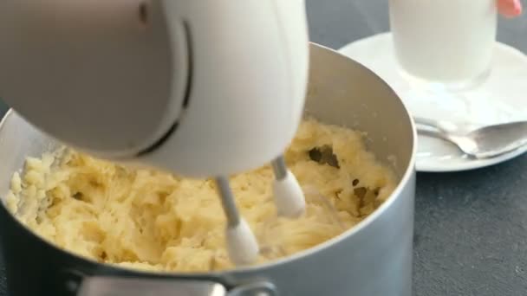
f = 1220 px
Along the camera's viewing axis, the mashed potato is 590 mm out.
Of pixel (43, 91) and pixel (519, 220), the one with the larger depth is pixel (519, 220).
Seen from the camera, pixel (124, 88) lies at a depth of 421 mm.
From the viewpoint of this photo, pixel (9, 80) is 442 mm away.
